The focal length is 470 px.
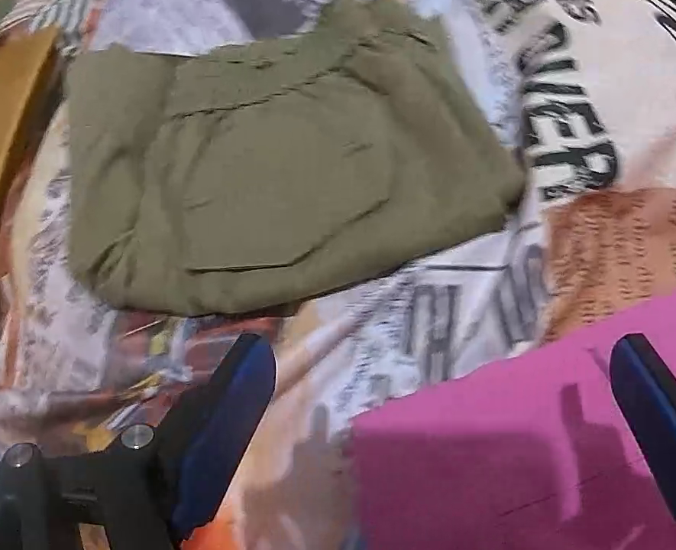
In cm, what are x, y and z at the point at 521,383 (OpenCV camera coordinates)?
(6.4, 4.1, 15.8)

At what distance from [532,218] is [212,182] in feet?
0.596

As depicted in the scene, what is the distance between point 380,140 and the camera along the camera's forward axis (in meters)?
0.252

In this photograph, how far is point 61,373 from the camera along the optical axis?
23.4 cm

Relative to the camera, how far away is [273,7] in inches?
14.49

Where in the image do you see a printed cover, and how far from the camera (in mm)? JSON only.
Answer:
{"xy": [593, 43], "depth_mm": 214}

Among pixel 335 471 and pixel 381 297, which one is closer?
pixel 335 471

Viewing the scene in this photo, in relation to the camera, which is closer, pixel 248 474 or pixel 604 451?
pixel 604 451

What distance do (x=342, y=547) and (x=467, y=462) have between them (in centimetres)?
7.9

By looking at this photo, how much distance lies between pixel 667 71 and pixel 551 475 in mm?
222

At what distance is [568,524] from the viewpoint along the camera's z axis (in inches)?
4.58

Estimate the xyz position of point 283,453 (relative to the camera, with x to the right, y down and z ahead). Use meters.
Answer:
(-0.030, 0.088, 0.220)

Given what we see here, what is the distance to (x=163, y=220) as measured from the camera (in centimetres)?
26.5

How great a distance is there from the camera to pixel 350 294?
9.07 inches

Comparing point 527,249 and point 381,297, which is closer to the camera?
point 527,249

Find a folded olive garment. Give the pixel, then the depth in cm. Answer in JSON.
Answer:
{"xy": [280, 173], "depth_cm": 26.3}

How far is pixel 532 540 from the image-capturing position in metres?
0.117

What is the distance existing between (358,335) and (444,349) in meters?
0.041

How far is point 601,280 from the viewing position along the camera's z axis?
0.194 meters
